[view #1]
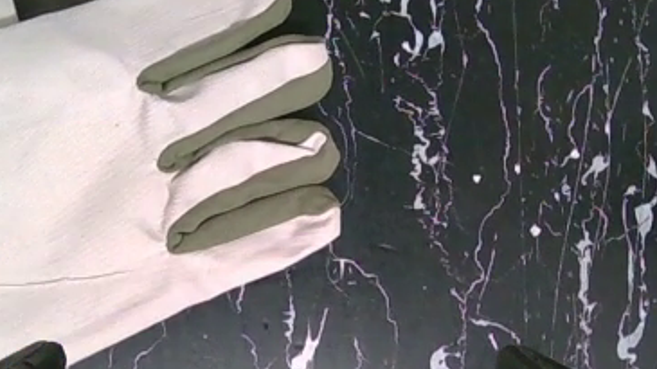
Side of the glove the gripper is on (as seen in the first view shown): right
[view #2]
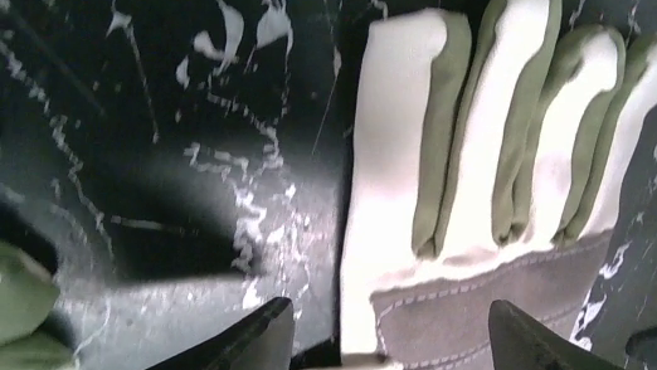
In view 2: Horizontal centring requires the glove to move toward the left.
